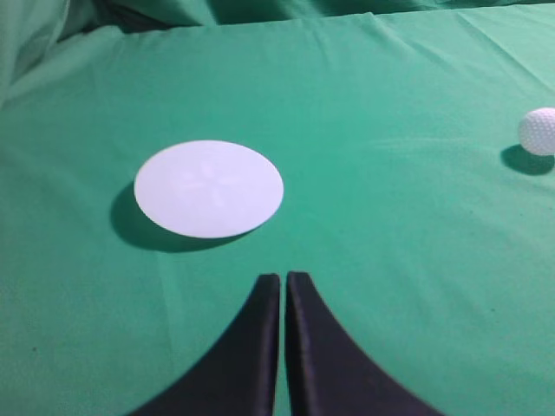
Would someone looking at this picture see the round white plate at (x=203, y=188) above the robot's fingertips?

Yes.

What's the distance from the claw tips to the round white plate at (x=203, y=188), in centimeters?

About 23.0 cm straight-line.

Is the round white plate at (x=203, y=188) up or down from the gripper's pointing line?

Move down.

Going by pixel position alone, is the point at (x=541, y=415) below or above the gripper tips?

In the picture, the point at (x=541, y=415) is below the gripper tips.

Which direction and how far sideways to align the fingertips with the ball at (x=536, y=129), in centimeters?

For the ball at (x=536, y=129): 20.3 cm right.

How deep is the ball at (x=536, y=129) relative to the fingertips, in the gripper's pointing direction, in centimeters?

24.0 cm along the approach axis.

